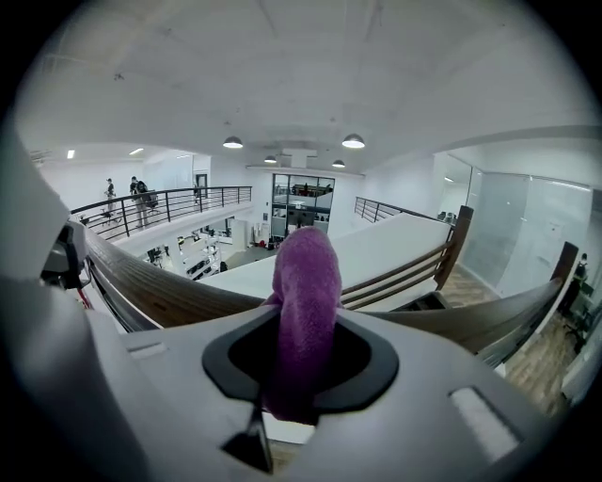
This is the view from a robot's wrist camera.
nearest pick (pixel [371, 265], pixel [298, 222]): Pixel [371, 265]
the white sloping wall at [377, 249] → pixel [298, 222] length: 6.66m
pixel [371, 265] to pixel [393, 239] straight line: 0.41m
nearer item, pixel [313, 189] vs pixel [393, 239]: Pixel [393, 239]
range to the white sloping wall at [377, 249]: 1.57m
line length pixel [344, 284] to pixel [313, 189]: 6.51m
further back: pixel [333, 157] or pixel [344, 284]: Pixel [333, 157]
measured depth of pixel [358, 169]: 6.36m
